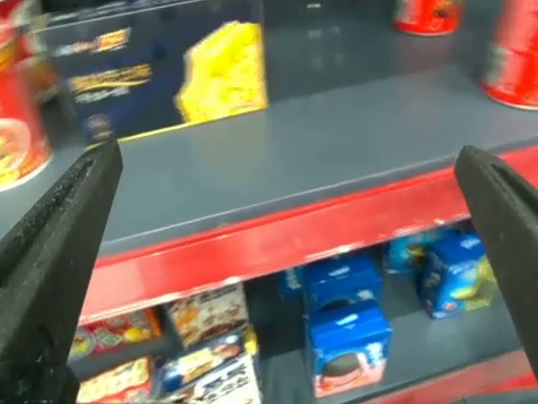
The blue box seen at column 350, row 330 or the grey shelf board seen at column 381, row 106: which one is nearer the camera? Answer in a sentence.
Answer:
For the blue box seen at column 350, row 330 versus the grey shelf board seen at column 381, row 106, closer to the camera is the grey shelf board.
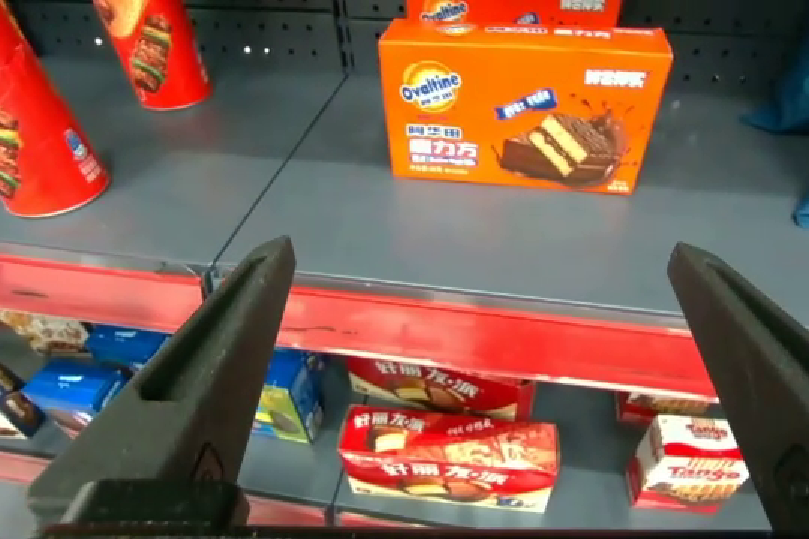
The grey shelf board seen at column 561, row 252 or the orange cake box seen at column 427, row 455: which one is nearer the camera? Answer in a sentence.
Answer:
For the grey shelf board seen at column 561, row 252 versus the orange cake box seen at column 427, row 455, closer to the camera is the grey shelf board.
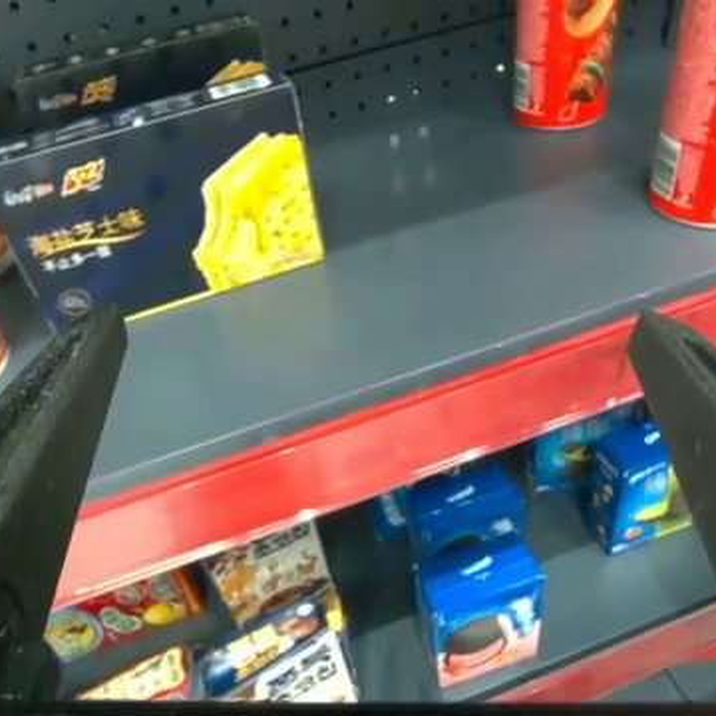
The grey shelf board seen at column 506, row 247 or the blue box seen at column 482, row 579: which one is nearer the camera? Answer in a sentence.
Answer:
For the grey shelf board seen at column 506, row 247 versus the blue box seen at column 482, row 579, closer to the camera is the grey shelf board.
